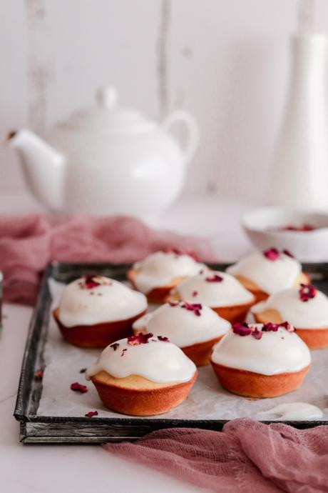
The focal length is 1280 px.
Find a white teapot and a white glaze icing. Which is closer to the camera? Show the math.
White teapot: pixel (108, 160), depth ≈ 142.8 cm
White glaze icing: pixel (145, 361), depth ≈ 100.0 cm
Compare the depths: 100.0 < 142.8
Closer to the camera: white glaze icing
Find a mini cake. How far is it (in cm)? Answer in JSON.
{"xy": [142, 375], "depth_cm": 99.7}
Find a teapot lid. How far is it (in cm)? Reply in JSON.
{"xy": [107, 116], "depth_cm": 145.0}
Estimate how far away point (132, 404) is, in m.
0.997
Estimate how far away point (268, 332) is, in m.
1.040
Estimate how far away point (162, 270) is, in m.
1.203
